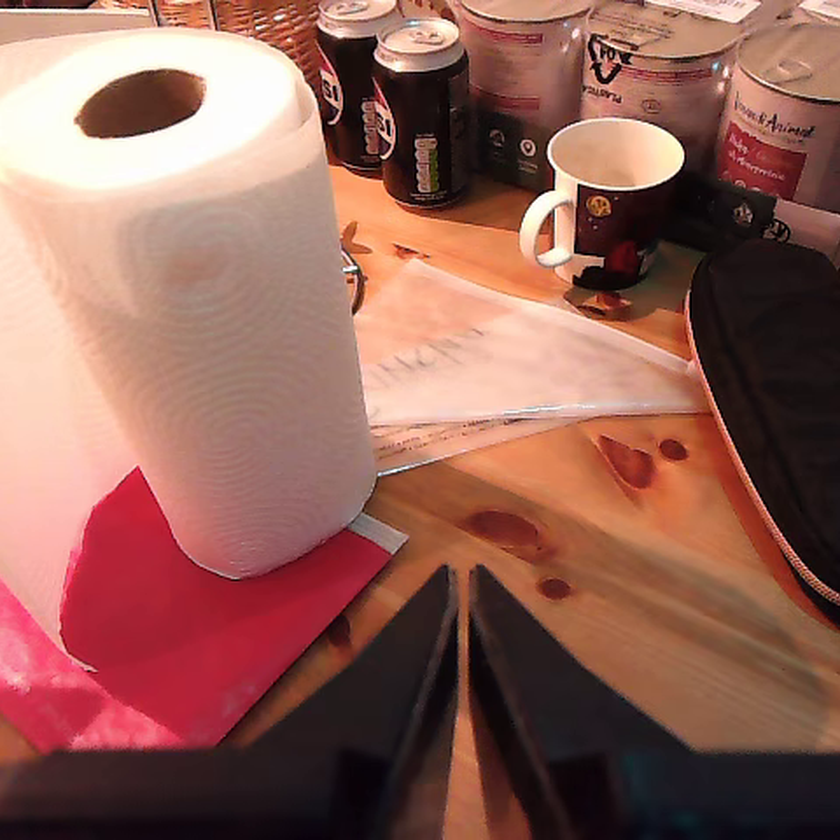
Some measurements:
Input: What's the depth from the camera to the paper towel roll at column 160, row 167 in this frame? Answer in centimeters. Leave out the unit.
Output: 22.3
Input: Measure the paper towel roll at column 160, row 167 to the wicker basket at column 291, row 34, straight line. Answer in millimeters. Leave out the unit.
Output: 436
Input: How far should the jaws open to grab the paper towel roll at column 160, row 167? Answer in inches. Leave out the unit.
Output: 3.8
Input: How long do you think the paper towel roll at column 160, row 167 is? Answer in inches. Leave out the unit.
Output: 8.7
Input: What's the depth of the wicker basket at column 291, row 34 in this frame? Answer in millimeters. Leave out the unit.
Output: 598
